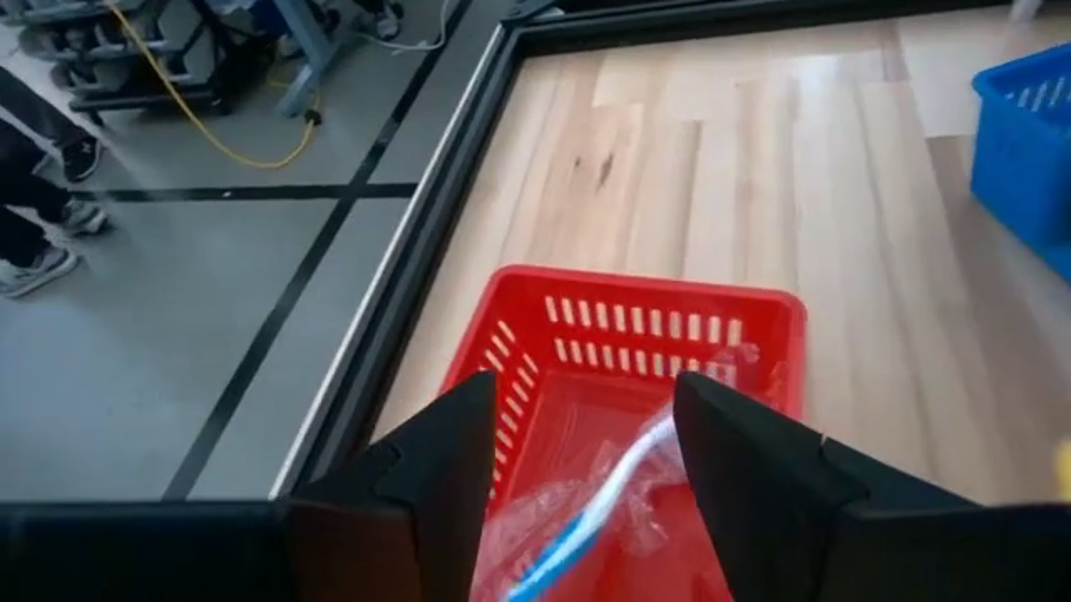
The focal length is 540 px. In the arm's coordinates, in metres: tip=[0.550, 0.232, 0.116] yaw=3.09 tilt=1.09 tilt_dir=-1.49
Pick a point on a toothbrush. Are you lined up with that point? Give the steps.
Toothbrush: at (578, 535)
Going straight down, the gripper lands at: (641, 537)
Offset right in the image ≈ -0.016 m
Offset up in the image ≈ -0.005 m
Image right, in the arm's axes = (cos(yaw), sin(yaw)) = (cos(3.09), sin(3.09)) = (-0.999, 0.052)
Image up, in the arm's axes = (-sin(yaw), cos(yaw)) = (-0.052, -0.999)
Move = offset right * image right + offset up * image up = -0.016 * (-0.999, 0.052) + (-0.005) * (-0.052, -0.999) = (0.016, 0.004) m
Target = tip + move = (0.550, 0.232) + (0.016, 0.004) = (0.566, 0.236) m
Length of the move = sqrt(0.016^2 + 0.004^2) = 0.016 m
Lined up (within 0.02 m)? 0.016 < 0.02, so yes
